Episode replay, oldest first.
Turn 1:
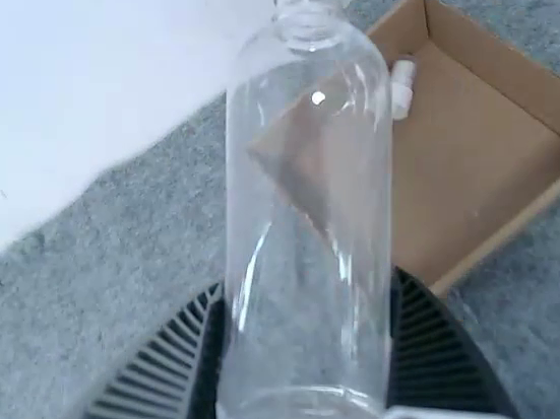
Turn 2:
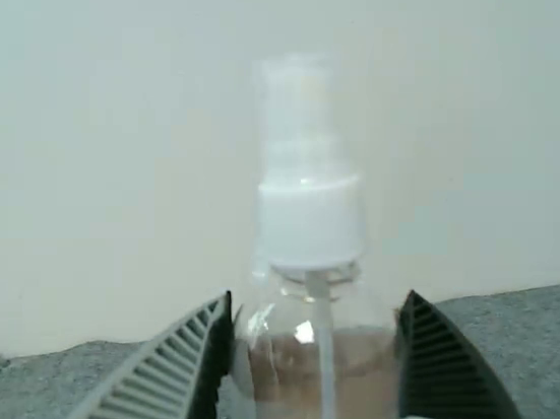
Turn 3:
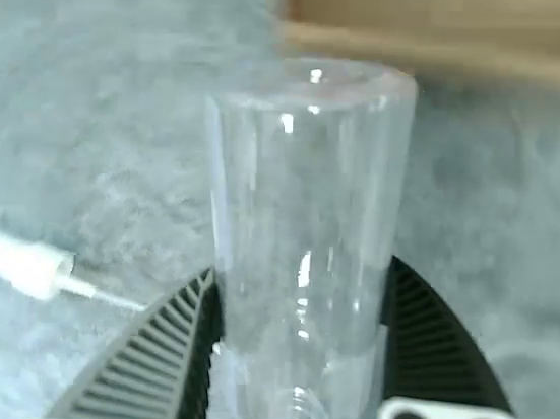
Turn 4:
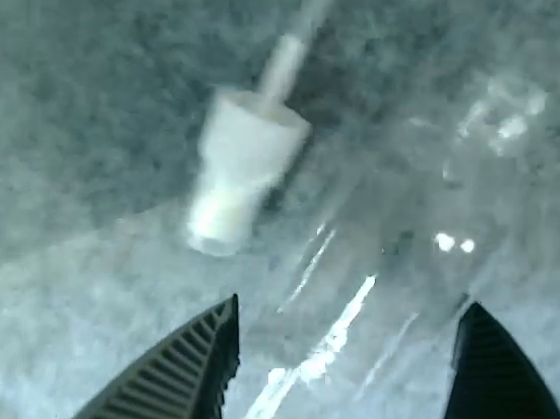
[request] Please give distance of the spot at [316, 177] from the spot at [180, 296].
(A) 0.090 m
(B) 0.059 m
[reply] B
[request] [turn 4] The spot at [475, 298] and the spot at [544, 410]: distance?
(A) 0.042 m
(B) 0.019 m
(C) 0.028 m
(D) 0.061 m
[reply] D
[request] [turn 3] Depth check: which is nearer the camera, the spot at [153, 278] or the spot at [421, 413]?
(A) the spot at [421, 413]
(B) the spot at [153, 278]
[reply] A
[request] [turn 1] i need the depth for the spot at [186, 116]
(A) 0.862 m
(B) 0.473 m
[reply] B
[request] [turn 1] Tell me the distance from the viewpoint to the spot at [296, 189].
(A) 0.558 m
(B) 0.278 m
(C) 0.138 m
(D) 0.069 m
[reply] C
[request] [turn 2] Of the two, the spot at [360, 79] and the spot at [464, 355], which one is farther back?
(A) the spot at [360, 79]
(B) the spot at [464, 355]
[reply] A
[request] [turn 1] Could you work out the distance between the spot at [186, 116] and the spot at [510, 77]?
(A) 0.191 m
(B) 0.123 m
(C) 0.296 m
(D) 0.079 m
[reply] C
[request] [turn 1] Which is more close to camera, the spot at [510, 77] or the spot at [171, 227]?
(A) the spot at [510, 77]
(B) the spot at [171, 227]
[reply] A
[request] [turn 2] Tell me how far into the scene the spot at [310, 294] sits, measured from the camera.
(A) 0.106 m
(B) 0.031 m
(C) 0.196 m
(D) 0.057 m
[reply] A
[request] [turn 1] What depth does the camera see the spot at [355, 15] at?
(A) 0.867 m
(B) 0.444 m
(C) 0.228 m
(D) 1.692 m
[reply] B
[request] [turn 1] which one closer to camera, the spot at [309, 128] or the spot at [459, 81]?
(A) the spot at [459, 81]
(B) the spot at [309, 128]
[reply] B
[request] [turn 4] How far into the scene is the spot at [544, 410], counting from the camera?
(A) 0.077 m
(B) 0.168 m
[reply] A
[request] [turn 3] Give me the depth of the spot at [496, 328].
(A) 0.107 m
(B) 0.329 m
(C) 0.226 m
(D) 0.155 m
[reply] C
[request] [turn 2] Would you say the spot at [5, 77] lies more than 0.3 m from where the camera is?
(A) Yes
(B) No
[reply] A
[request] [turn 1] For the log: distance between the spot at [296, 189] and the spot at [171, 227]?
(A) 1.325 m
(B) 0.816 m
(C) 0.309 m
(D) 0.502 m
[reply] C
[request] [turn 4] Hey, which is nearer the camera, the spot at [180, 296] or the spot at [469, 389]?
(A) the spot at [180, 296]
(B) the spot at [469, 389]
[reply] B
